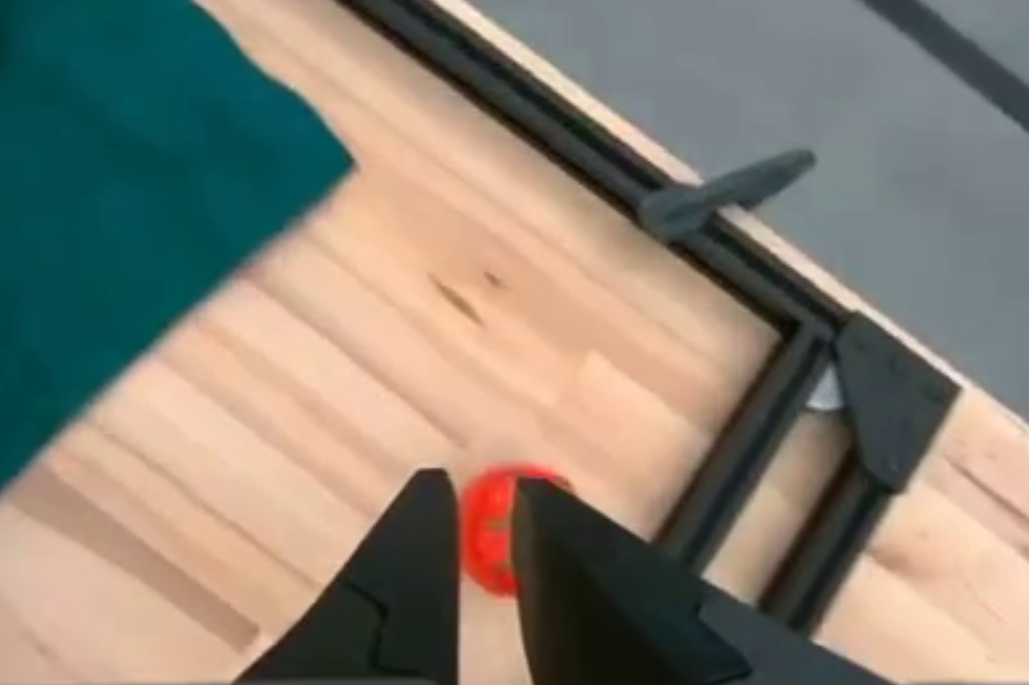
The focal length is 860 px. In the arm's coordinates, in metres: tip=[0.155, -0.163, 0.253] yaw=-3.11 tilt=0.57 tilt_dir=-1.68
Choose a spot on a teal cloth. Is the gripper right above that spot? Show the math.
Teal cloth: pixel (109, 160)
Spot straight below the gripper: (360, 536)
Error right in the picture: about -0.113 m
Error up in the picture: about 0.163 m
Picture right, in the arm's axes = (cos(yaw), sin(yaw)) = (cos(-3.11), sin(-3.11)) = (-1.000, -0.032)
Picture up, in the arm's axes = (-sin(yaw), cos(yaw)) = (0.032, -1.000)
Move = error right * picture right + error up * picture up = -0.113 * (-1.000, -0.032) + 0.163 * (0.032, -1.000) = (0.118, -0.159) m
Target = tip + move = (0.155, -0.163) + (0.118, -0.159) = (0.273, -0.322) m
Distance to move = sqrt(0.118^2 + (-0.159)^2) = 0.198 m
Lined up (within 0.02 m)? 0.198 >= 0.02, so no
